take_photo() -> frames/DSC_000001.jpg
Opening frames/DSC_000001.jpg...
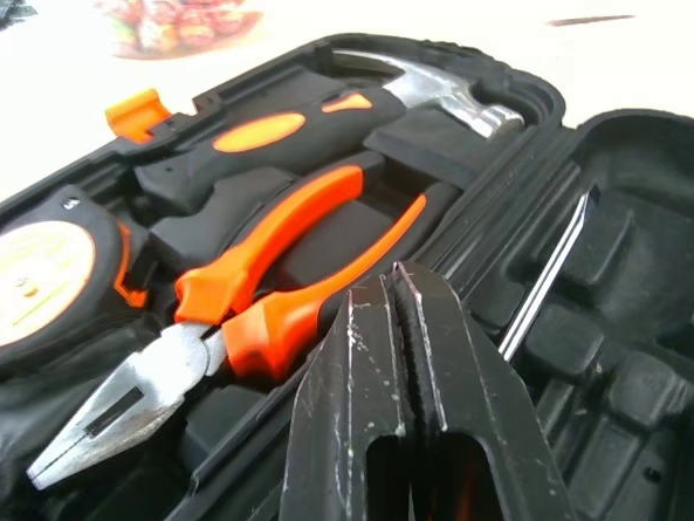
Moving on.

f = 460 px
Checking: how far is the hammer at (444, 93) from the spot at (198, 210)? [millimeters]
118mm.
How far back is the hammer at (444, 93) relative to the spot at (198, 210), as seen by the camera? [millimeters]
38mm.
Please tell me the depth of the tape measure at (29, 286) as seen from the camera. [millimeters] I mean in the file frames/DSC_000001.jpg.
131mm.
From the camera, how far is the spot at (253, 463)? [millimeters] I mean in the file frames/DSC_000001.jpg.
99mm.
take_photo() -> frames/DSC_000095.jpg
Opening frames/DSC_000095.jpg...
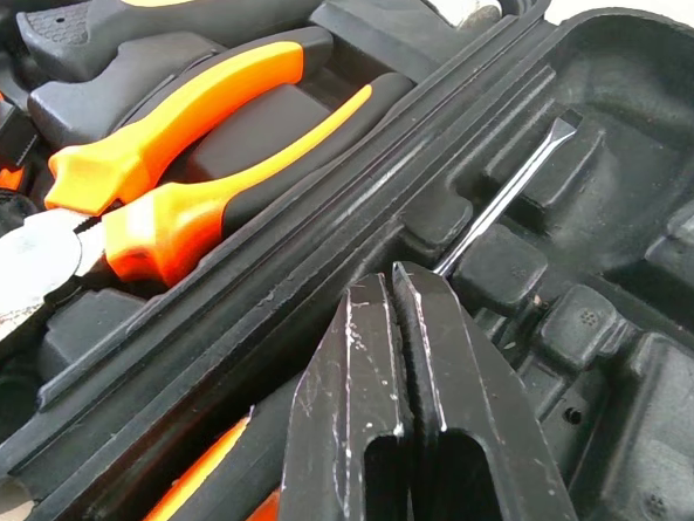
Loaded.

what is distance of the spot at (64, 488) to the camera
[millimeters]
79mm.
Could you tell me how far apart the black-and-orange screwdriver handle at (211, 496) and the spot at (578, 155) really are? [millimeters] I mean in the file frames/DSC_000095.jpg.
128mm.
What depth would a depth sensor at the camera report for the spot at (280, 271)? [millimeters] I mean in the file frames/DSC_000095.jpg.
100mm.
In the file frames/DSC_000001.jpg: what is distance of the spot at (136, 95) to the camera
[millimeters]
231mm.
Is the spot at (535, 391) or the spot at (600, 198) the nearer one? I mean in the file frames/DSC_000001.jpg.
The spot at (535, 391).
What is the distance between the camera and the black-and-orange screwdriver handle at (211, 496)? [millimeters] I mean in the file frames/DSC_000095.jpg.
81mm.
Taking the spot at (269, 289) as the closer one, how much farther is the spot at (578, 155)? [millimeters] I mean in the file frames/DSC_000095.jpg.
36mm.
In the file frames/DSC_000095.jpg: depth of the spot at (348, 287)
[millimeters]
105mm.
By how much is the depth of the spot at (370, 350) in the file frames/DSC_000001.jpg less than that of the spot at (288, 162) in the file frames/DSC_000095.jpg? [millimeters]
56mm.
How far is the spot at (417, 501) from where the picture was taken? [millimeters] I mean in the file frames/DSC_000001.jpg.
62mm.
